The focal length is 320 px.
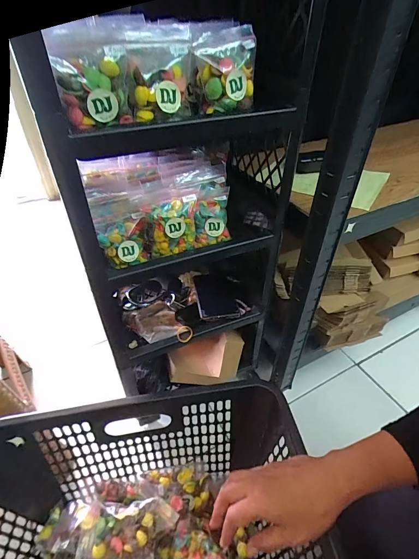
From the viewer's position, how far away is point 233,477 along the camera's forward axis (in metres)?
0.379

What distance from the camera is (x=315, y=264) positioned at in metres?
0.540

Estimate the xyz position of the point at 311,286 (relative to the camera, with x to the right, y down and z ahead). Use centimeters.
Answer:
(18.7, 1.2, 57.6)

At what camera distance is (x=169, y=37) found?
0.317 m

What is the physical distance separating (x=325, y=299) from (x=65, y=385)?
0.714 m

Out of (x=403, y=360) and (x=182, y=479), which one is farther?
(x=403, y=360)

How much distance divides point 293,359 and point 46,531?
0.536m

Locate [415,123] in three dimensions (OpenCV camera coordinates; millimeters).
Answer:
(561, -426, 860)

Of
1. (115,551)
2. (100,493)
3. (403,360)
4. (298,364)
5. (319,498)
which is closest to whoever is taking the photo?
(319,498)

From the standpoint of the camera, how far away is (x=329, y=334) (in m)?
0.691

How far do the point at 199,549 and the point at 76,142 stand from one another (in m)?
0.572

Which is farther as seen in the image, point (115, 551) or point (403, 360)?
point (403, 360)

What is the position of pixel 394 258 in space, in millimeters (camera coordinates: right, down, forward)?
(503, -57, 861)

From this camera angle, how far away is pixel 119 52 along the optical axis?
0.953ft

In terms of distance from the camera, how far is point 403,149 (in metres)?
0.746

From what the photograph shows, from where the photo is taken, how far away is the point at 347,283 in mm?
730

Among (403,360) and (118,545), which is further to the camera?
(403,360)

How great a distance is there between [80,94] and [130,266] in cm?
21.7

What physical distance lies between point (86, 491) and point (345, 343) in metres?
0.588

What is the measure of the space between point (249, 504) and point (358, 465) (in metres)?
0.123

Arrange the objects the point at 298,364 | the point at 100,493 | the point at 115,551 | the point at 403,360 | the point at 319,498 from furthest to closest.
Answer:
1. the point at 403,360
2. the point at 298,364
3. the point at 100,493
4. the point at 115,551
5. the point at 319,498

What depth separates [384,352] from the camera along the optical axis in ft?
3.217

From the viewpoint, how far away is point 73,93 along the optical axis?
29.5 centimetres
